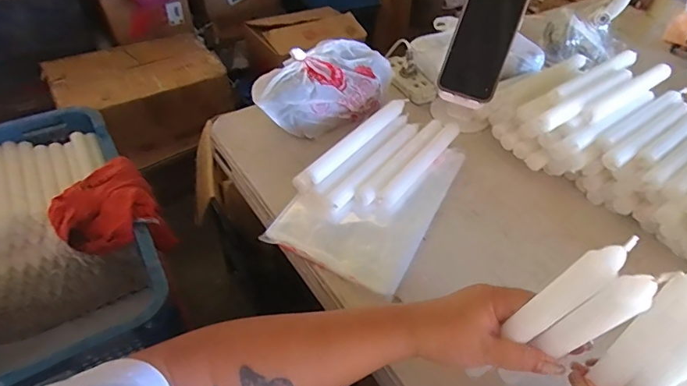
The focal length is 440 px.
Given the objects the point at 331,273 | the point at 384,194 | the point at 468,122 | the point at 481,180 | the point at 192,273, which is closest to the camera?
the point at 331,273

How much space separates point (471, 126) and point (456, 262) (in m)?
0.25

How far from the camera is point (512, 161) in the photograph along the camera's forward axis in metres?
0.60

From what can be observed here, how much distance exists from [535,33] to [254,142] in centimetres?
64.0

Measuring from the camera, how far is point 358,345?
351 millimetres

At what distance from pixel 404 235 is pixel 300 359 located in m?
0.20

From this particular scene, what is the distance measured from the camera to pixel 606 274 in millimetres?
253

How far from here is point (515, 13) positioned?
22.39 inches

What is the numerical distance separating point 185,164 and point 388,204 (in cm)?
91.6

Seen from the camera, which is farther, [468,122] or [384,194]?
[468,122]

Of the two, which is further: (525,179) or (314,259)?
(525,179)

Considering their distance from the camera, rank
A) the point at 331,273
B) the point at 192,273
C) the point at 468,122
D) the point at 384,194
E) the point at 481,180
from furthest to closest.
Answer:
the point at 192,273, the point at 468,122, the point at 481,180, the point at 384,194, the point at 331,273

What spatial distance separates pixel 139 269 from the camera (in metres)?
0.91

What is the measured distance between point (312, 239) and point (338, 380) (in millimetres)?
173

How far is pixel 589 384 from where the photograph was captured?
1.018ft

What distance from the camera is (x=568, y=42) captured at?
774 mm

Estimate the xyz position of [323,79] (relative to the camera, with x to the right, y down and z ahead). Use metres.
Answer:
(-0.026, -0.155, 0.600)

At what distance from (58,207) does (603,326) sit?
763 millimetres

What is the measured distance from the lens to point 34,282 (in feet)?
2.49

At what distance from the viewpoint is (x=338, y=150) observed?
1.801 feet

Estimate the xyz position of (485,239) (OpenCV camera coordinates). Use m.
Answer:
(0.172, 0.056, 0.517)

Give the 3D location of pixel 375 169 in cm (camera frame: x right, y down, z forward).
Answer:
(4.1, -2.9, 54.5)

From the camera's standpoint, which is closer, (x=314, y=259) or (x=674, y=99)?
(x=314, y=259)
